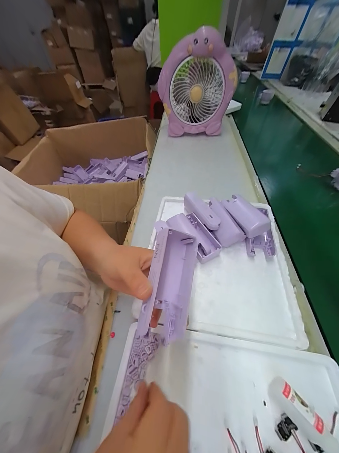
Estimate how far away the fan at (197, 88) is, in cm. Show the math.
Opposite edges: (205, 25), (206, 134)
True size ~ 40.0 cm
Size in pixels = sqrt((206 - 205)**2 + (134 - 25)**2) = 109 px
Focal length ~ 160 px
Distance = focal length * true size / size in pixels = 160 * 40.0 / 109 = 58.7 cm
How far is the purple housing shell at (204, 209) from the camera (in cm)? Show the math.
Opposite edges: (184, 198), (219, 225)
True size ~ 9.2 cm
Size in pixels = sqrt((219 - 184)**2 + (225 - 198)**2) = 44 px
Distance = focal length * true size / size in pixels = 160 * 9.2 / 44 = 33.5 cm
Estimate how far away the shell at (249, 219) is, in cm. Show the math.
Opposite edges: (232, 195), (262, 234)
True size ~ 9.7 cm
Size in pixels = sqrt((262 - 232)**2 + (234 - 195)**2) = 49 px
Distance = focal length * true size / size in pixels = 160 * 9.7 / 49 = 31.7 cm
